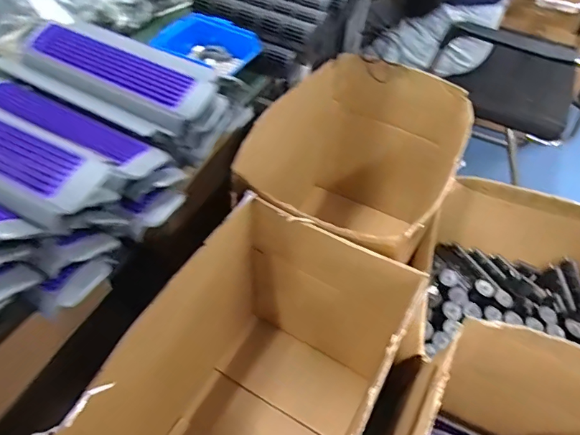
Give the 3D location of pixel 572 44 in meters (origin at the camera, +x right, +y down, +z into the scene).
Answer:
(0.920, -0.564, 1.412)

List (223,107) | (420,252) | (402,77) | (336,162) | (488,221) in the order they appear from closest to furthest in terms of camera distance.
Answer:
(223,107) → (420,252) → (402,77) → (488,221) → (336,162)

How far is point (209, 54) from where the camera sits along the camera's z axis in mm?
738

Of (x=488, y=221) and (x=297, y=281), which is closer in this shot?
(x=297, y=281)

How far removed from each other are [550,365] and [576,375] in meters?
0.037

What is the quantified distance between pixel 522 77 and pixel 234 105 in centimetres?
110.4

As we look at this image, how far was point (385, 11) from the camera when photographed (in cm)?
132.8

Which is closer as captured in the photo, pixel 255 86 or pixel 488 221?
pixel 255 86

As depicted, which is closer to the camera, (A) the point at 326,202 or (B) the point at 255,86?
(B) the point at 255,86

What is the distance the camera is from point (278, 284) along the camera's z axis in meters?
1.119

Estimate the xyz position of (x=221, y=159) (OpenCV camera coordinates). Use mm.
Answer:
(-178, -150, 1129)

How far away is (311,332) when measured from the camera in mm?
1157

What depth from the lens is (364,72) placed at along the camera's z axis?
1189mm

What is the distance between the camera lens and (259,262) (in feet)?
3.524

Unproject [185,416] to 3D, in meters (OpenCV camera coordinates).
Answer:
(-0.257, 0.491, 1.068)

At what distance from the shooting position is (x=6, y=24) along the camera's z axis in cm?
73.4

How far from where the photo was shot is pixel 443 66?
122.5cm

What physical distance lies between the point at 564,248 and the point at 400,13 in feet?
2.820

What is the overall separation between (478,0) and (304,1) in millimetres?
675

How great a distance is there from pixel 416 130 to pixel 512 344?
2.428 ft

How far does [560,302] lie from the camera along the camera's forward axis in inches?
46.71

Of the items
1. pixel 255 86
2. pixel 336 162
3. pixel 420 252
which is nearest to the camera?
pixel 255 86

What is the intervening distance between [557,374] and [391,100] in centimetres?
81.1
